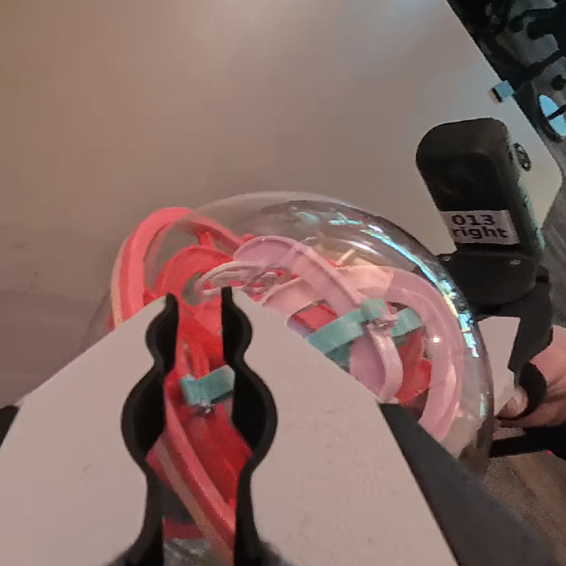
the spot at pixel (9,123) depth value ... 281 mm.
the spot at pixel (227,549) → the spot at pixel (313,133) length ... 368 mm.
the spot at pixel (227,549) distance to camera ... 133 mm.
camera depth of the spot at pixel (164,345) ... 122 mm.
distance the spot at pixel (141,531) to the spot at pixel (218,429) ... 84 mm.
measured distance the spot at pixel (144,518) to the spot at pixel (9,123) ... 274 mm.
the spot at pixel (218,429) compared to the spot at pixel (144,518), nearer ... The spot at pixel (144,518).
